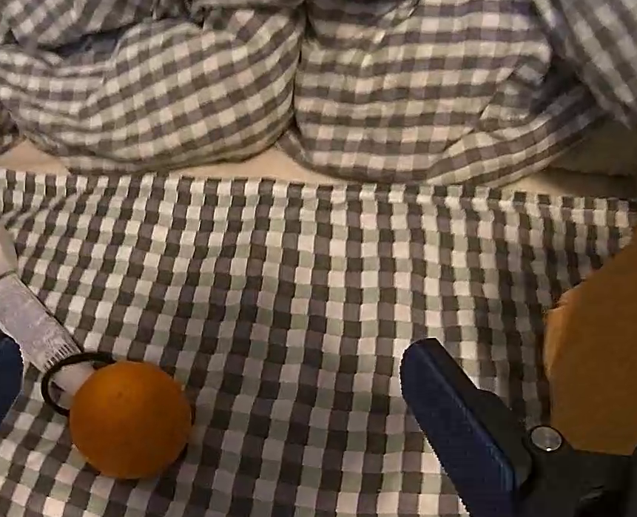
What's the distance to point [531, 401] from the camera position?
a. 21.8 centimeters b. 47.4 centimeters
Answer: a
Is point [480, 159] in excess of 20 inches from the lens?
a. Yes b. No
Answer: b
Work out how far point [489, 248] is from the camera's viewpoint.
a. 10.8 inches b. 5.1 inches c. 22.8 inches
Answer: a
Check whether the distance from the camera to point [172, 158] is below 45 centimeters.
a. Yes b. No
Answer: a
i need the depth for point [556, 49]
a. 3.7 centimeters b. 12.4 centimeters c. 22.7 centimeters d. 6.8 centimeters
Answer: c
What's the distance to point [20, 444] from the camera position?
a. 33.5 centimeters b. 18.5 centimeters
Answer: b
